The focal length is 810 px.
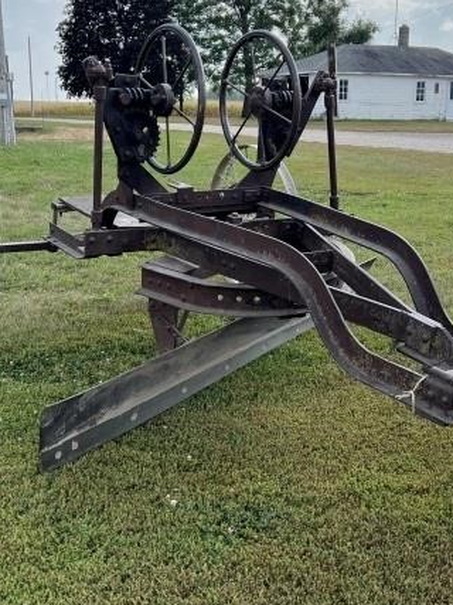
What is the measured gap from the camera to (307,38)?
2000 inches

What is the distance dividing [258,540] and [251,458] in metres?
0.61

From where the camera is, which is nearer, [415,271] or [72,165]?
[415,271]

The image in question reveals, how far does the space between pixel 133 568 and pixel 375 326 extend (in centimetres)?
115

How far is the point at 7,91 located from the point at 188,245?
1566 cm

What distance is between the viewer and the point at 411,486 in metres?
3.23

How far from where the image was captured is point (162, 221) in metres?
3.79

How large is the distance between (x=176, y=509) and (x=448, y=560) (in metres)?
0.99

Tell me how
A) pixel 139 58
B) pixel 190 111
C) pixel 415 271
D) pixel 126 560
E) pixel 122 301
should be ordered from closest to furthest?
1. pixel 126 560
2. pixel 415 271
3. pixel 139 58
4. pixel 122 301
5. pixel 190 111

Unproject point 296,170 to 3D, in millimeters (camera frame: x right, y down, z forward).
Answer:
(1183, -2223, 13637)

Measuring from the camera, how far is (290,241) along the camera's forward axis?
4035 mm

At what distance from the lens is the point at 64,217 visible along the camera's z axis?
862 centimetres

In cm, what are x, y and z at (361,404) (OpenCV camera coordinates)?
(67, 50, 403)

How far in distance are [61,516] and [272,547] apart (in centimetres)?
79

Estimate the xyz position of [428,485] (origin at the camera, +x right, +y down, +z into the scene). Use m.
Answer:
(0.80, 0.72, 3.25)

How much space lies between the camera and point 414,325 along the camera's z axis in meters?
2.66

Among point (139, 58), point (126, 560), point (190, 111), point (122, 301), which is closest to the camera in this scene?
point (126, 560)

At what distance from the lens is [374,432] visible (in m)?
3.71

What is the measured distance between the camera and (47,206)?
385 inches

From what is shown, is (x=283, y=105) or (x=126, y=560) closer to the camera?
(x=126, y=560)

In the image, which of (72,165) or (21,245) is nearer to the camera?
(21,245)

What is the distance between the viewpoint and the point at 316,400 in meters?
4.09

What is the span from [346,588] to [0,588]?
3.59 ft
